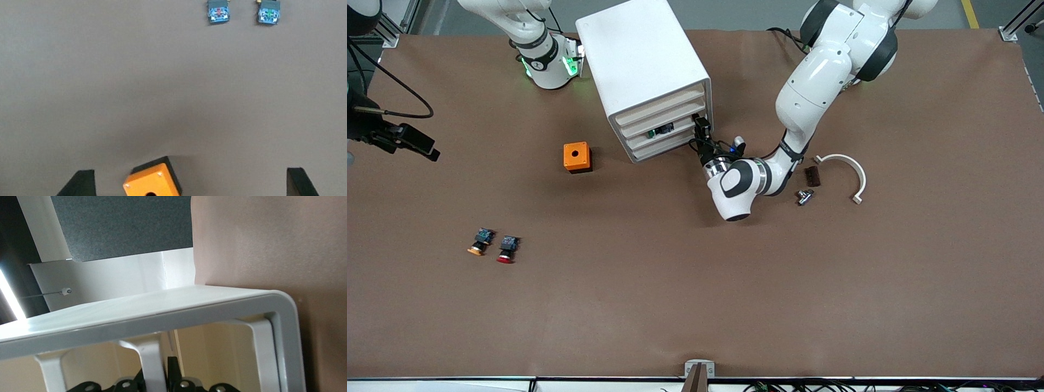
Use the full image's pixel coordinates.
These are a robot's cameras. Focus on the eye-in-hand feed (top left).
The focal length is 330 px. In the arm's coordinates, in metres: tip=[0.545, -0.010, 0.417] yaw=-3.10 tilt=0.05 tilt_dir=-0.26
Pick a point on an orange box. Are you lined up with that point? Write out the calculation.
Orange box: at (152, 191)
Where the gripper would land: (216, 65)
Gap right in the image ≈ -0.107 m
Gap up in the image ≈ -0.203 m
Image right, in the arm's axes = (cos(yaw), sin(yaw)) = (cos(-3.10), sin(-3.10)) = (-0.999, -0.042)
Image up, in the arm's axes = (-sin(yaw), cos(yaw)) = (0.042, -0.999)
Move = gap right × image right + gap up × image up = -0.107 × (-0.999, -0.042) + (-0.203) × (0.042, -0.999) = (0.098, 0.207) m
New position = tip + move = (0.545, -0.010) + (0.098, 0.207) = (0.643, 0.197) m
Distance to move = √(0.098² + 0.207²) = 0.229 m
Lined up (within 0.02 m)? 0.229 ≥ 0.02, so no
